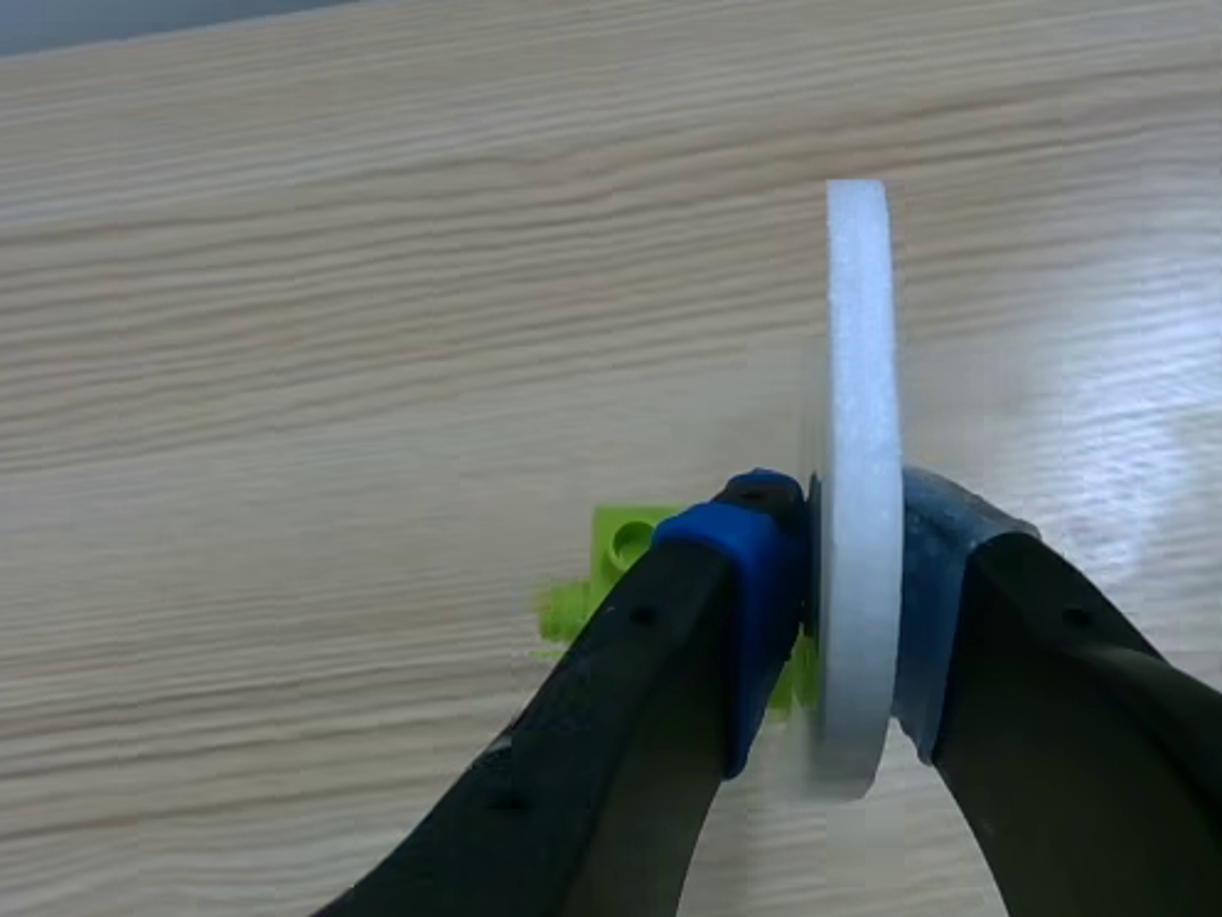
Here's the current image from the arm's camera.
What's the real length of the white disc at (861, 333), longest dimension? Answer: 82 mm.
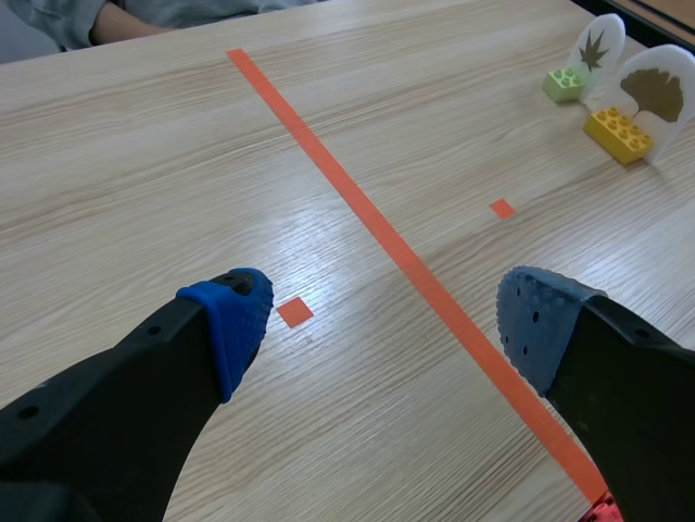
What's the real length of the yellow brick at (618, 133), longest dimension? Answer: 67 mm.
